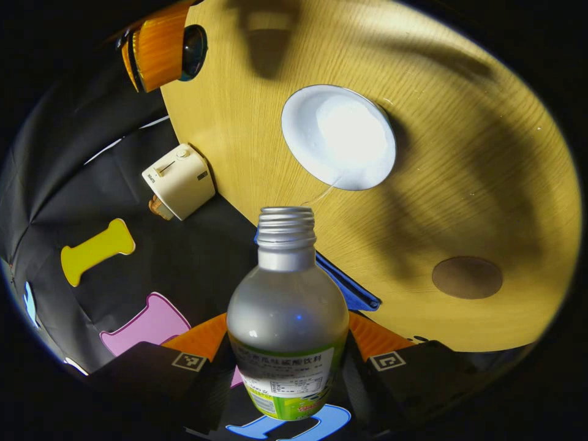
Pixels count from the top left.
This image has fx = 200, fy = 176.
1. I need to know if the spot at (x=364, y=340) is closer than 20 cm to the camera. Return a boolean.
true
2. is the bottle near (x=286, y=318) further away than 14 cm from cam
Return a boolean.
false
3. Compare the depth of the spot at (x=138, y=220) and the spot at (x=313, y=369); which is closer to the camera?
the spot at (x=313, y=369)
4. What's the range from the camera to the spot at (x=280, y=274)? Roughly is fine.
8 cm
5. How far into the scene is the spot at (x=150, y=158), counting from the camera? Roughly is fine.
44 cm
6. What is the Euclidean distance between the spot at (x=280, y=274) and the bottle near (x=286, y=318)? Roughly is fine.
2 cm
